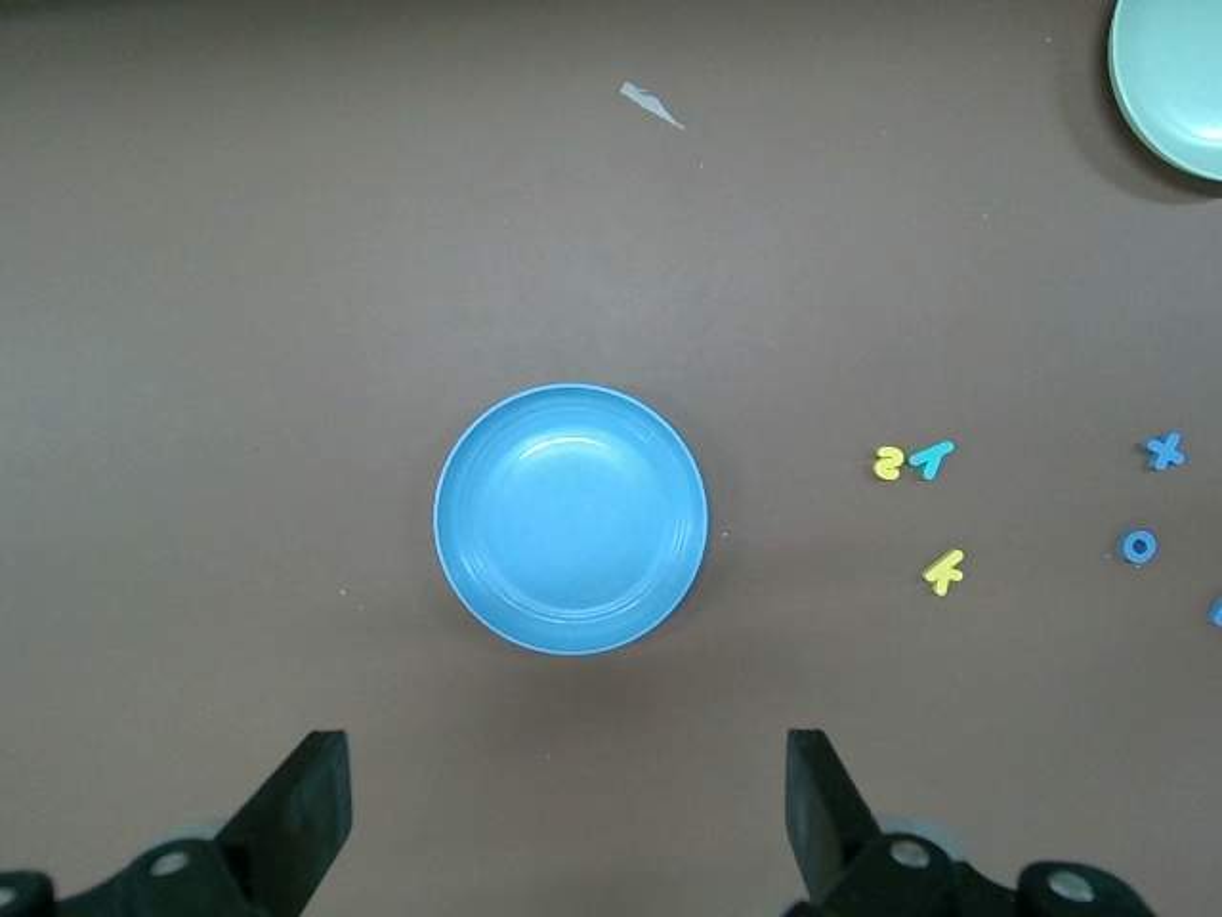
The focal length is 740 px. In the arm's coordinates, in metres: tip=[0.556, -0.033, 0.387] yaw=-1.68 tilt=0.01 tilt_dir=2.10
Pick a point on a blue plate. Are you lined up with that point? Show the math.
Blue plate: pixel (569, 511)
Going straight down, the gripper lands at: (607, 502)
Gap right in the picture ≈ -0.029 m
Gap up in the picture ≈ -0.006 m
Picture right, in the arm's axes = (cos(yaw), sin(yaw)) = (cos(-1.68), sin(-1.68)) = (-0.109, -0.994)
Picture up, in the arm's axes = (-sin(yaw), cos(yaw)) = (0.994, -0.109)
Move = gap right × picture right + gap up × picture up = -0.029 × (-0.109, -0.994) + (-0.006) × (0.994, -0.109) = (-0.003, 0.029) m
Target = tip + move = (0.556, -0.033) + (-0.003, 0.029) = (0.553, -0.004) m
Distance to move = √((-0.003)² + 0.029²) = 0.029 m
Lined up (within 0.02 m)? 0.029 ≥ 0.02, so no
